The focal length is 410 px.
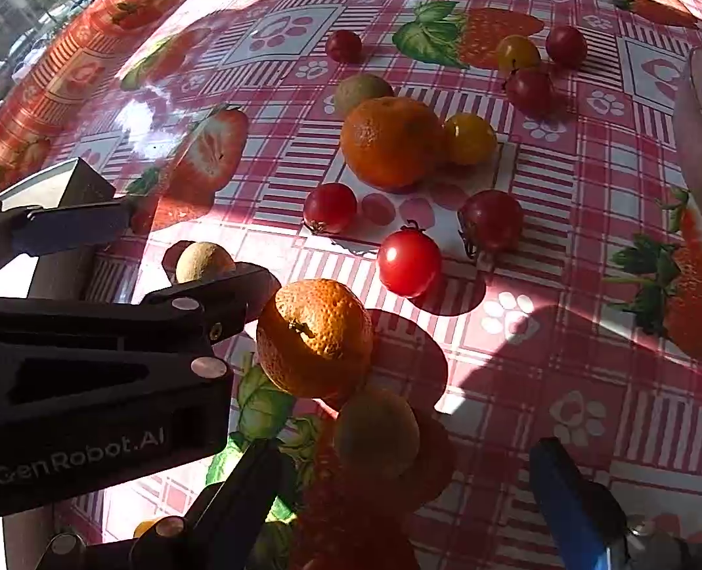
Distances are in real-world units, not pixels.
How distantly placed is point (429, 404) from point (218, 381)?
0.243ft

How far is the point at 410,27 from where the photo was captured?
211mm

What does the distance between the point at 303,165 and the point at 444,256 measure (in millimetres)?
80

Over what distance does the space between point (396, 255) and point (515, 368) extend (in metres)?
0.053

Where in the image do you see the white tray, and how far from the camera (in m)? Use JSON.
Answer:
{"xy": [75, 180], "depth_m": 0.179}

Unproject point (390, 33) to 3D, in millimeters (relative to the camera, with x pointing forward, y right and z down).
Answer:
(212, 18, -154)

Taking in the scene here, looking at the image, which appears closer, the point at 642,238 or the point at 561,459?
the point at 561,459

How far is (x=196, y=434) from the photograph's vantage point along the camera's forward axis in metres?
0.075

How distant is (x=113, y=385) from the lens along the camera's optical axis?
0.231 ft

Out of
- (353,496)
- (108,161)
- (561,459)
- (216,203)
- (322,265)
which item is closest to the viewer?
(561,459)

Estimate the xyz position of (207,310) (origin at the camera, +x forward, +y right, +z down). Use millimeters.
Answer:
(105, -39, 6)

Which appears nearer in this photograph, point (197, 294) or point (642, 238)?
point (197, 294)

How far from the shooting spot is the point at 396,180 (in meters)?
0.146

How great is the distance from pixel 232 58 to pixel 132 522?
0.921ft

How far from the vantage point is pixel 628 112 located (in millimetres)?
151

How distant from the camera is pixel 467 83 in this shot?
179mm

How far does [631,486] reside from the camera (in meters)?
0.094

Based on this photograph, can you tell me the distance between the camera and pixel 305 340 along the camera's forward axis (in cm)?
11.3

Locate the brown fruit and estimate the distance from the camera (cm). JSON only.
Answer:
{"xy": [202, 261], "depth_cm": 14.5}
